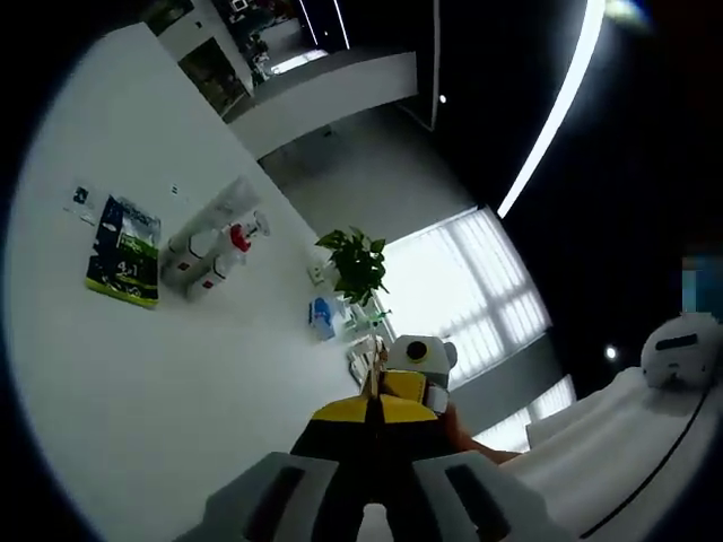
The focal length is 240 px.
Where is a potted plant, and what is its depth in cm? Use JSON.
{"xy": [357, 259], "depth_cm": 103.7}
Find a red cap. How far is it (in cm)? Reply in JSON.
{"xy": [237, 236], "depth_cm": 29.3}
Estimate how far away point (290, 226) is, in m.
1.100
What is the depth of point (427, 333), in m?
2.432
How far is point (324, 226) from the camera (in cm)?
273.0
